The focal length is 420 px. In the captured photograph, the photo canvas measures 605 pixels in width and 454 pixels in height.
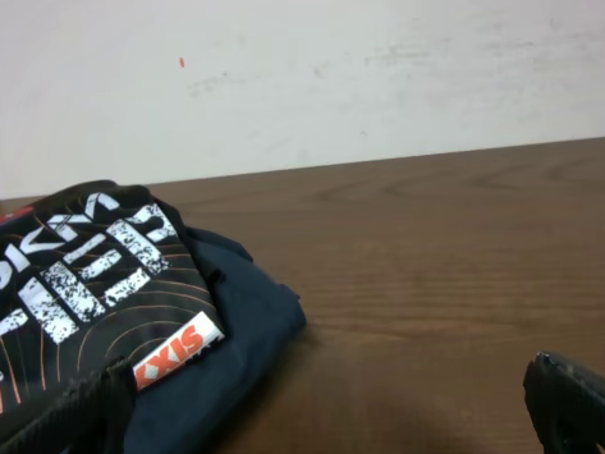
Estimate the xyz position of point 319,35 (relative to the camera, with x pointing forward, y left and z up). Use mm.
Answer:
(524, -22, 243)

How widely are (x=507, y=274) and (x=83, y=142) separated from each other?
0.601 m

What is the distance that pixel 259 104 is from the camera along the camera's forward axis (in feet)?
1.899

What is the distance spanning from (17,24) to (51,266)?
47.3 cm

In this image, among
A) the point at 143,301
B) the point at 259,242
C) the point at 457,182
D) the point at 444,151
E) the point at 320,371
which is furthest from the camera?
the point at 444,151

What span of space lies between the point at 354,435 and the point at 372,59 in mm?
448

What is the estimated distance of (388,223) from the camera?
457 mm

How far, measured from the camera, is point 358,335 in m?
0.324

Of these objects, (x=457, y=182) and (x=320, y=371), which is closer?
(x=320, y=371)

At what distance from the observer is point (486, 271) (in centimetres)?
36.3

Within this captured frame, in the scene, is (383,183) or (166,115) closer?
(383,183)

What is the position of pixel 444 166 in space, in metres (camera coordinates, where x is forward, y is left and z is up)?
(0.556, -0.194, 0.082)

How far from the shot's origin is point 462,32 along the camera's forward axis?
0.506m

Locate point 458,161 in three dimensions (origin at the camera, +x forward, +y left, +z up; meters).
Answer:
(0.565, -0.218, 0.091)

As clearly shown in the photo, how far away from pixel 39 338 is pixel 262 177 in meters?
0.426

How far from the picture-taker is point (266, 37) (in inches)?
20.98

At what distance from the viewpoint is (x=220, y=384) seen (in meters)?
0.232

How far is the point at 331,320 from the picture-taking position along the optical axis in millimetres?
344

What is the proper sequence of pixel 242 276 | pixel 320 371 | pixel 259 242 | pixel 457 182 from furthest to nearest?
pixel 457 182 → pixel 259 242 → pixel 320 371 → pixel 242 276

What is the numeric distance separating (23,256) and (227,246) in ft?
0.403

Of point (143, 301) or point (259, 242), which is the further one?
point (259, 242)

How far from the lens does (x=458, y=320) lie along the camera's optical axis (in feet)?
1.053

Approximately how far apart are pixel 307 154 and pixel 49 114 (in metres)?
0.375
